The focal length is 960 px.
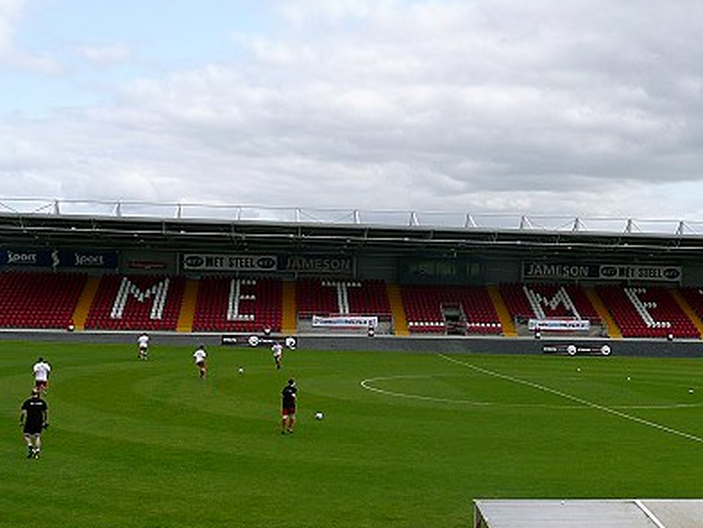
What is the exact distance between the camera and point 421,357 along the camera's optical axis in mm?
56219

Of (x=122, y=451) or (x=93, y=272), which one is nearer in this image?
(x=122, y=451)

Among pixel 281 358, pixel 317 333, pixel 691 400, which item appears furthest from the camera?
pixel 317 333

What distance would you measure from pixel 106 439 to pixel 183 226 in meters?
44.5

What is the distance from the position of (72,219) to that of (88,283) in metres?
7.57

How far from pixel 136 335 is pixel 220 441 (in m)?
38.9

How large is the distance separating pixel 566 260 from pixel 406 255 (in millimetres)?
13206

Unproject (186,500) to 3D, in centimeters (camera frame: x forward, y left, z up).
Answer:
(1929, 327, -470)

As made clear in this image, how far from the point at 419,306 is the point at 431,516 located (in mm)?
55534

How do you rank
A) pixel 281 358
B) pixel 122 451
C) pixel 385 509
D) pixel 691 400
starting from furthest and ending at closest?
pixel 281 358
pixel 691 400
pixel 122 451
pixel 385 509

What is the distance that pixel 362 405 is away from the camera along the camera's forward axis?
110 feet

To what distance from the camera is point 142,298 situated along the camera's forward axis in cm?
7213

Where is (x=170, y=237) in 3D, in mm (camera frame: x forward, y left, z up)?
(71097, 13002, 1900)

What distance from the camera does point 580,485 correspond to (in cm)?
2083

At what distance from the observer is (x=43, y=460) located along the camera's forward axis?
22.9 m

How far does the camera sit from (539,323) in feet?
231

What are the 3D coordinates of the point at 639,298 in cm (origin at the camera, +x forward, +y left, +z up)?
(7649, -2326, -272)

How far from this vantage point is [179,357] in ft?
172

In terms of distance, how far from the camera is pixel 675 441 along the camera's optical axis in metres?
27.4

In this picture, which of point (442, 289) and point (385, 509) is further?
point (442, 289)

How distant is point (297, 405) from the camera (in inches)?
1309

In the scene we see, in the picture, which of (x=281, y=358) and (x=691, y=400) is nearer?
(x=691, y=400)

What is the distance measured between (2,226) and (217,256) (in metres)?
15.7
